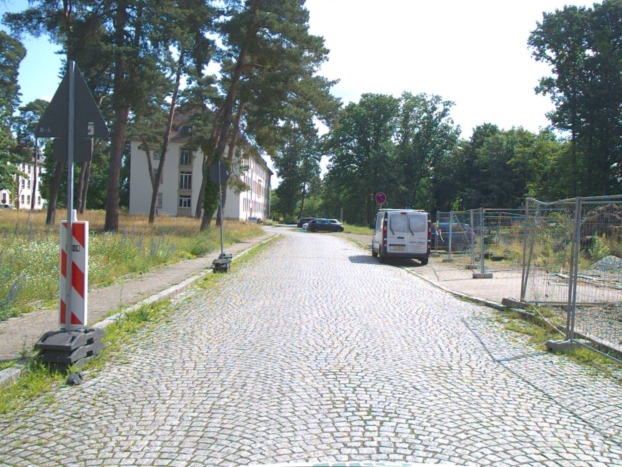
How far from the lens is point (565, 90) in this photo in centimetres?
7714

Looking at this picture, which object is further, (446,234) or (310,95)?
(310,95)

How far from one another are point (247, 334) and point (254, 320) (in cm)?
98

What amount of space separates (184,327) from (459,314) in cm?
482

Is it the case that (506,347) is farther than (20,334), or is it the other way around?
(506,347)

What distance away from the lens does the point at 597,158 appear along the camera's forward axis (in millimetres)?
69748

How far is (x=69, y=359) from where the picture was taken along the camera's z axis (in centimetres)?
638

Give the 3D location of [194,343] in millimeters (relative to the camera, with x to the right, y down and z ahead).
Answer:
(-1413, 1282, 7703)

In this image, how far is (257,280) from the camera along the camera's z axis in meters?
15.4

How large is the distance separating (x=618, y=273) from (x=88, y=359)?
60.3 feet

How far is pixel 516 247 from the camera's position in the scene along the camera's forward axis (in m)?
26.1

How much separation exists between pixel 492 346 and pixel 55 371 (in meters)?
5.21

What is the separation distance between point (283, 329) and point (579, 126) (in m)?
73.3

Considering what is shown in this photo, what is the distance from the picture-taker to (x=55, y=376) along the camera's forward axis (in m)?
6.10

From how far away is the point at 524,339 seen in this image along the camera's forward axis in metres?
8.90

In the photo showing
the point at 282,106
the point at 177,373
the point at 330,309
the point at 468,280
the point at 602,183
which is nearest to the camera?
the point at 177,373

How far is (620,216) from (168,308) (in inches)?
832

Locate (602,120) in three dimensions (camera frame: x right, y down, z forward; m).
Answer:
(33.18, -12.19, 70.38)

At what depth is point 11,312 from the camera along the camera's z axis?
8540mm

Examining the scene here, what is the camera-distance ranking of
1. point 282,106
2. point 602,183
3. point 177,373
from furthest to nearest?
point 602,183 → point 282,106 → point 177,373

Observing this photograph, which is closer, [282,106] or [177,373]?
[177,373]

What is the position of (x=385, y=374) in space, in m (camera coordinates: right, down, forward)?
(0.76, 1.35, 6.33)

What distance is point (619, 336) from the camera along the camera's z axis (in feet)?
30.7
